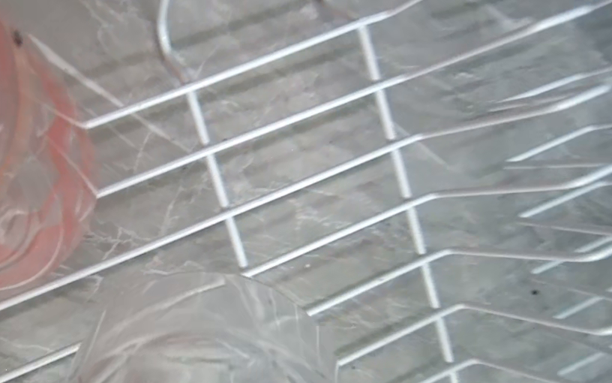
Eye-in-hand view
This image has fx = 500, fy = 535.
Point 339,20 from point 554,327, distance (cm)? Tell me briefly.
Roughly 19.5 cm in a straight line.

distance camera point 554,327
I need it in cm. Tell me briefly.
Point 554,327 sits about 30.7 cm away.

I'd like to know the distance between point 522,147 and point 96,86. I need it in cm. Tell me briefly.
Approximately 22.1 cm.

